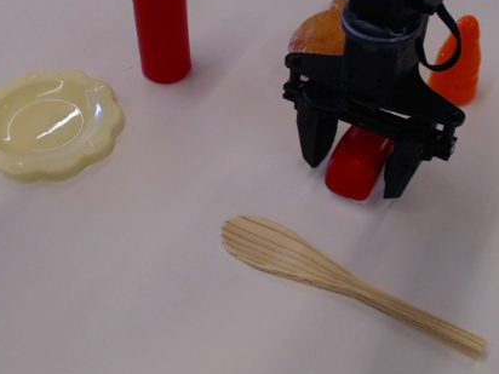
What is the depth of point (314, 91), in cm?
41.5
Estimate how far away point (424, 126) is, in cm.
39.0
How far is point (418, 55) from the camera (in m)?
0.403
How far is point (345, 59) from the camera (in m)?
0.379
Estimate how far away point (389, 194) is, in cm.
42.4
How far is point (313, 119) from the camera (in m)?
0.416
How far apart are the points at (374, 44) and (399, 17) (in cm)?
1.7
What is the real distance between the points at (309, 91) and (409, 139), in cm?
6.3
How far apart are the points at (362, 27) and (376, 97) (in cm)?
4.3
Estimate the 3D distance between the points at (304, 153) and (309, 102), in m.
0.041
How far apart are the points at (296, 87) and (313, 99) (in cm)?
1.7
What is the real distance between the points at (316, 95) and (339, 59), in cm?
2.3
